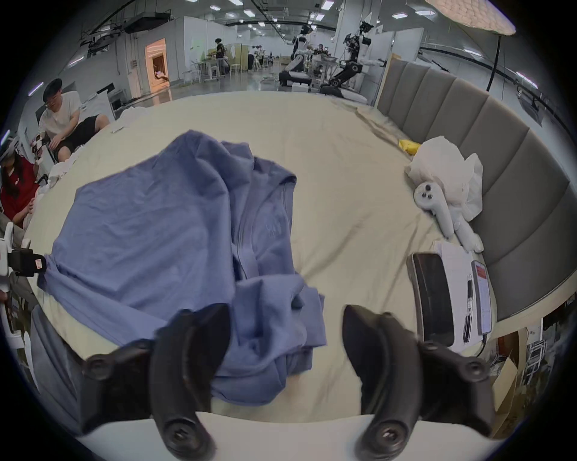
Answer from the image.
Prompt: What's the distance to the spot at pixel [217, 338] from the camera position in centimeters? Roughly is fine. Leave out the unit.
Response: 8

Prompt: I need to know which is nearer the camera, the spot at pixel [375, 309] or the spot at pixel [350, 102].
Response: spot at pixel [375, 309]

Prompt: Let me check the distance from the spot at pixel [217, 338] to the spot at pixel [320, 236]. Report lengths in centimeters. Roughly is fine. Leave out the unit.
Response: 18

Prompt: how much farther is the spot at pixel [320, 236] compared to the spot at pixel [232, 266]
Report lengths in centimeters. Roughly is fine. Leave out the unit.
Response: 4

